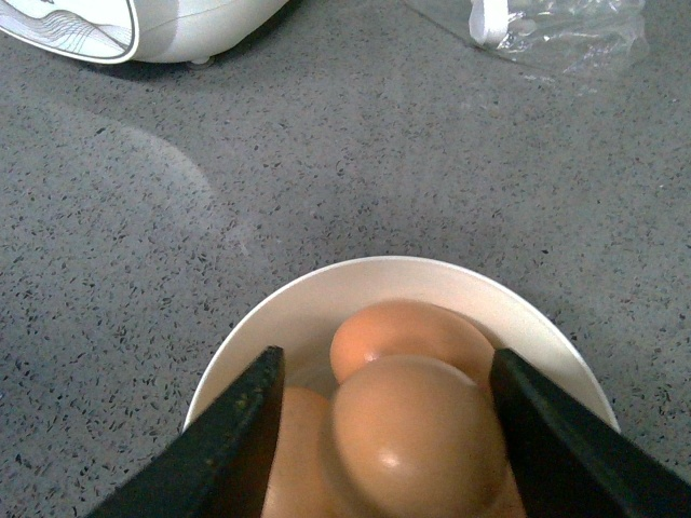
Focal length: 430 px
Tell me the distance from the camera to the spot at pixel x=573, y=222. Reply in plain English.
It's about 0.207 m away.
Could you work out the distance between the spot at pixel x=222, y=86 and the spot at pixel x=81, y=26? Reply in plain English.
0.077 m
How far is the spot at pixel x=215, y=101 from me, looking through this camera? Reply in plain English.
Looks like 0.258 m.
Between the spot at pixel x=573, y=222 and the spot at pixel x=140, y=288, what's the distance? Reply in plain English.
Around 0.205 m, point to point.
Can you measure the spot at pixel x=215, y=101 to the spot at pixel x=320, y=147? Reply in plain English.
Approximately 0.076 m.
